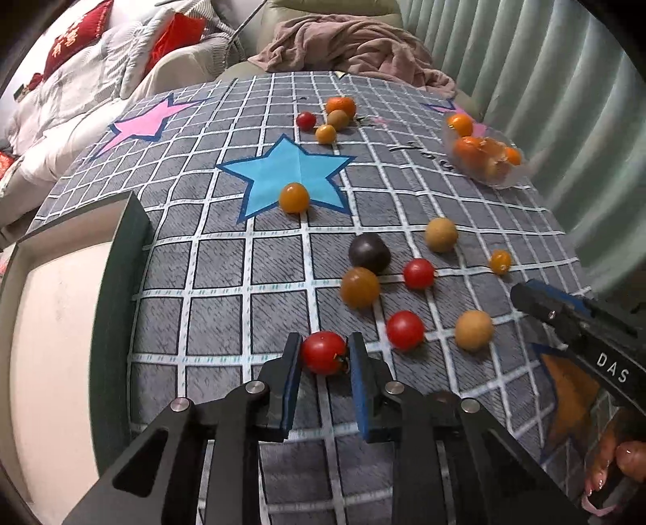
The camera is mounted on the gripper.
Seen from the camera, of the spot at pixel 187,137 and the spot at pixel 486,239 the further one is the spot at pixel 187,137.
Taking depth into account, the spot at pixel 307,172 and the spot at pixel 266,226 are 7.3 cm apart.
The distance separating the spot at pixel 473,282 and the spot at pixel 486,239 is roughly 5.9 cm.
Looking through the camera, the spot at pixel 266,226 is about 17.3 cm away.
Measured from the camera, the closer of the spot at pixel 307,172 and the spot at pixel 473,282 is the spot at pixel 473,282.
